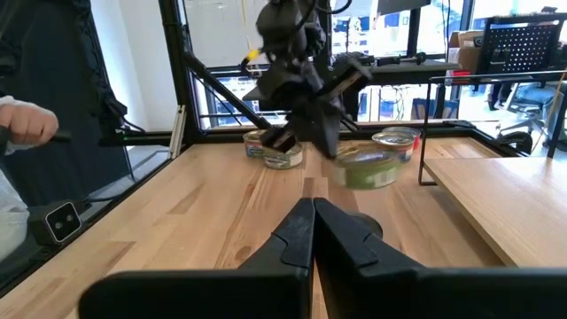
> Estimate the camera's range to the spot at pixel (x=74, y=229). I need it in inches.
15.9 in
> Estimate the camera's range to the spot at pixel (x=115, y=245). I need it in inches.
15.2 in
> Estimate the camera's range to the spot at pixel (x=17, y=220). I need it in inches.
15.6 in
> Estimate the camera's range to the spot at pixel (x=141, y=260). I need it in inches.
14.0 in
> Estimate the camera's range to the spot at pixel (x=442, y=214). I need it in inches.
16.2 in
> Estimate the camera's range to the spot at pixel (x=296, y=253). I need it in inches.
2.5 in
